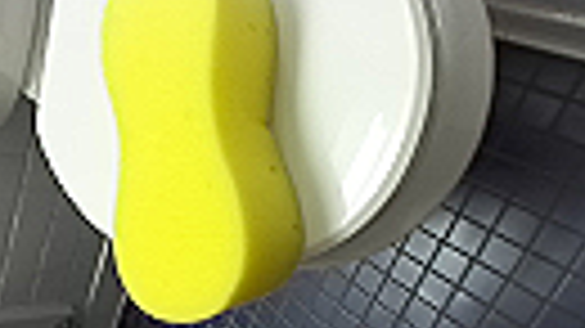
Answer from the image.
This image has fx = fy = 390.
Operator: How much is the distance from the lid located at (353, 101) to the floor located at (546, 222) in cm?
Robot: About 46.9 cm.
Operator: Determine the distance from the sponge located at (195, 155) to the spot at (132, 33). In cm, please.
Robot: About 10.4 cm.
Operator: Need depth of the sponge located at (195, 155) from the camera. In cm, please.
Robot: About 22.9 cm.
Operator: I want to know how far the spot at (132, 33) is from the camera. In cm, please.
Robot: About 26.6 cm.
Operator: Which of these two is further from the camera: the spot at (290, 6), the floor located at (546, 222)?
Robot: The floor located at (546, 222).
